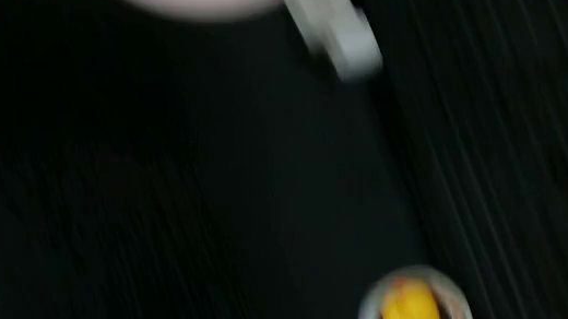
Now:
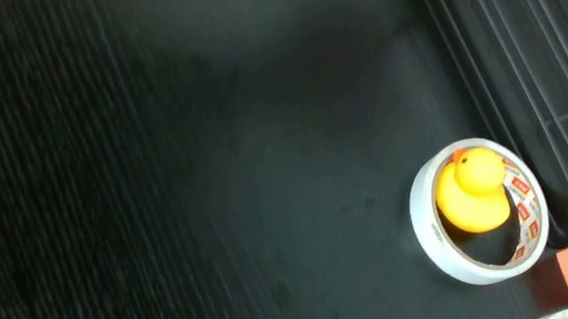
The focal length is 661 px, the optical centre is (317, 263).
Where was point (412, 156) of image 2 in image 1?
[367, 281]
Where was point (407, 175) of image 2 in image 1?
[361, 296]
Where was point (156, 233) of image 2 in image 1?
out of view
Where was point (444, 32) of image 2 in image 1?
[408, 176]
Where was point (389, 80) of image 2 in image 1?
[356, 217]
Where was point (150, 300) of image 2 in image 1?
out of view
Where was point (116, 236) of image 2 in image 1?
out of view
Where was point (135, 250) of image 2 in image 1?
out of view
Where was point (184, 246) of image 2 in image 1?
out of view
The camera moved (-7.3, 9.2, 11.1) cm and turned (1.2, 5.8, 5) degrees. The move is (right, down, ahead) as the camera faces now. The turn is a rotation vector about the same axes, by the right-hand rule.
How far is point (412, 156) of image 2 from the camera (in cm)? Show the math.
In image 1: (367, 281)
Lens distortion: small
With the camera's turn undone = (367, 281) rotated by (-1.2, -5.8, -5) degrees = (302, 293)
Shift in y = 293 − 156 = 137 px
Pixels from centre = 293 − 263 = 30 px
Depth = (focal length × move down − pixels from centre × move ahead) / shift = (661 × 9.2 − 30 × 11.1) / 137 = (6081.2 − 333) / 137 = 5748.2 / 137 = 42.0 cm
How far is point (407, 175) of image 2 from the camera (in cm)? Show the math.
In image 1: (361, 296)
Lens distortion: small
With the camera's turn undone = (361, 296) rotated by (-1.2, -5.8, -5) degrees = (297, 309)
Shift in y = 309 − 175 = 134 px
Pixels from centre = 309 − 263 = 46 px
Depth = (focal length × move down − pixels from centre × move ahead) / shift = (661 × 9.2 − 46 × 11.1) / 134 = (6081.2 − 510.6) / 134 = 5570.6 / 134 = 41.6 cm
